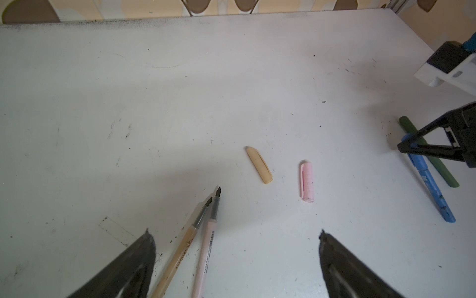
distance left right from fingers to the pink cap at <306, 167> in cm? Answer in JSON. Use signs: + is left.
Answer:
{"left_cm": -11.0}
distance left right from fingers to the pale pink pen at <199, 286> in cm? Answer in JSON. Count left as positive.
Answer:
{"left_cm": 4.3}
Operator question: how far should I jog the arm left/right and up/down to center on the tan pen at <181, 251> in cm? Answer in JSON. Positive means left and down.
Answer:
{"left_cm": 6.5, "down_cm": 10.2}
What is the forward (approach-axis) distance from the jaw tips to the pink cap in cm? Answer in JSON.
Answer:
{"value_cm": 15.7}
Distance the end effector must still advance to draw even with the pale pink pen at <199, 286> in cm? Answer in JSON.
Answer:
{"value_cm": 4.4}
